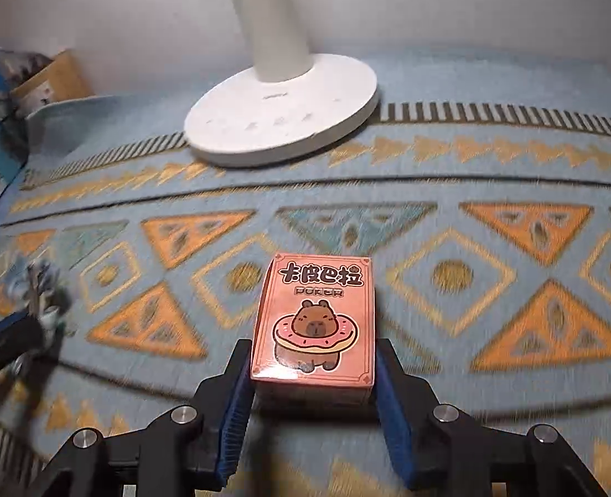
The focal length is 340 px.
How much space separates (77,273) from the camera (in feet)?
0.650

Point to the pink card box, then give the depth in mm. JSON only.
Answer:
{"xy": [313, 321], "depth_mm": 109}

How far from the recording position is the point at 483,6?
22.1 centimetres

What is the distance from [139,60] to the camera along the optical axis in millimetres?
317

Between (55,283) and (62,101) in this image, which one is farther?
(62,101)

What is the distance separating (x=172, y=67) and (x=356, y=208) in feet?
0.962

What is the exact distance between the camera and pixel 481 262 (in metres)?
0.140

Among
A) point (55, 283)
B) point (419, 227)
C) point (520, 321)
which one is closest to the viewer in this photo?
point (520, 321)

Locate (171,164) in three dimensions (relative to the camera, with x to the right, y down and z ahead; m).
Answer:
(-0.103, -0.066, 0.245)

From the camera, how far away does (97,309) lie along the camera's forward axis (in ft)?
0.571

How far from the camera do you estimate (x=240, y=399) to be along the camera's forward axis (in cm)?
8.7

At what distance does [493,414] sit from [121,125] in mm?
411

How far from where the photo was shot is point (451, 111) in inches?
8.41

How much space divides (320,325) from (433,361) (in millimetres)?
50

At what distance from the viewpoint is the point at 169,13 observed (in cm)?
27.2

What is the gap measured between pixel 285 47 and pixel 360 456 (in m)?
0.268

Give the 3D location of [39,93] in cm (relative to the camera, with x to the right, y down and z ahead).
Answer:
(-30.5, -18.1, 27.2)

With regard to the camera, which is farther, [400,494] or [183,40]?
[183,40]
